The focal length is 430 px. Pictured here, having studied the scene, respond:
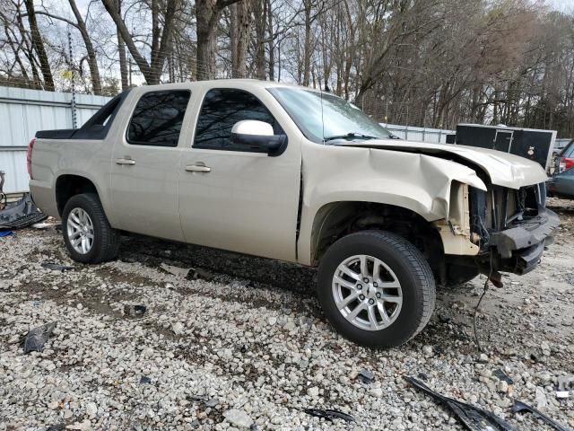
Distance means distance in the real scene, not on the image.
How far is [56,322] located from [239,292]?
152 cm

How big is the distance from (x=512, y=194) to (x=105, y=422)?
311 centimetres

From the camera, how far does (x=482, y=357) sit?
9.74ft

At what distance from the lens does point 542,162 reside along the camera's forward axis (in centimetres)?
996

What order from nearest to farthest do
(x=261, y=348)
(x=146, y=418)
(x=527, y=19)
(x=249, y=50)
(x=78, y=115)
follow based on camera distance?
(x=146, y=418)
(x=261, y=348)
(x=78, y=115)
(x=249, y=50)
(x=527, y=19)

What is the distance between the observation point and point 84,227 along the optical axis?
15.8 ft

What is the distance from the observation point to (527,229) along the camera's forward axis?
10.00 feet

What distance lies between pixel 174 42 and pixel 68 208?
723 inches

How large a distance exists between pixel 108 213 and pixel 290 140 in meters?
2.34

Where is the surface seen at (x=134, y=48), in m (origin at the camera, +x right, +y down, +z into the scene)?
(-5.07, -5.54, 14.49)

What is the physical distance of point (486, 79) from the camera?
33.5m

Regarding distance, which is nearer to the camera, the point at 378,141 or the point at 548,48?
the point at 378,141

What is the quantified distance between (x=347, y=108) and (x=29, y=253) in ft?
13.5

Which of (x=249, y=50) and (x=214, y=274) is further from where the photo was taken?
(x=249, y=50)

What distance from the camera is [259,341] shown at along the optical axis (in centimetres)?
316

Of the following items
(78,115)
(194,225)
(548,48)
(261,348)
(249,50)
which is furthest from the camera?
(548,48)

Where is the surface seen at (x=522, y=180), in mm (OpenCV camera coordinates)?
(1641, -247, 3031)

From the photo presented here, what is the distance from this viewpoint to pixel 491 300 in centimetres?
405

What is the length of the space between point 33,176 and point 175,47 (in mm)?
17955

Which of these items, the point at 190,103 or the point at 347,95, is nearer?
the point at 190,103

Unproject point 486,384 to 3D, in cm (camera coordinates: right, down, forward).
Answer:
(123, 104, 267)

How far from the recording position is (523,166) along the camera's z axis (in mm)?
3217

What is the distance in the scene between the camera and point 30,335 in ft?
10.3
